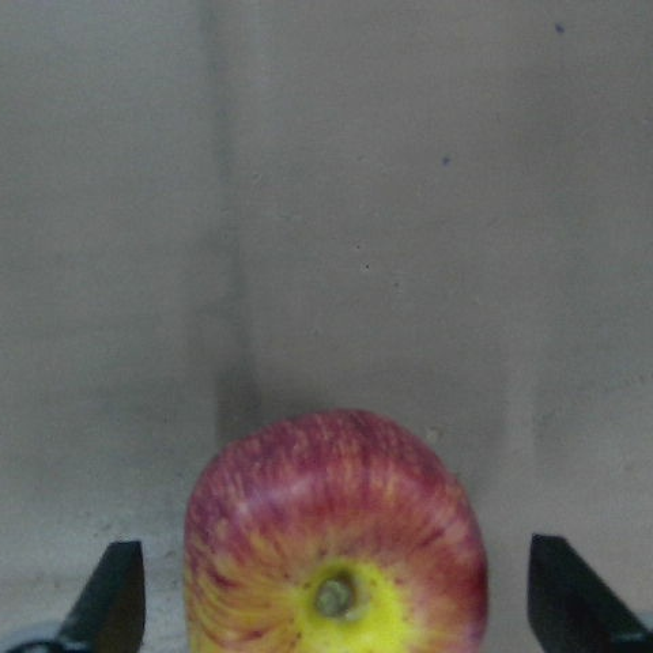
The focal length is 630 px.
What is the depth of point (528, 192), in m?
0.174
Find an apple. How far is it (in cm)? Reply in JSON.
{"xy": [332, 540], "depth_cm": 11.9}
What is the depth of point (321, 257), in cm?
17.6
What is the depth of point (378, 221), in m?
0.175
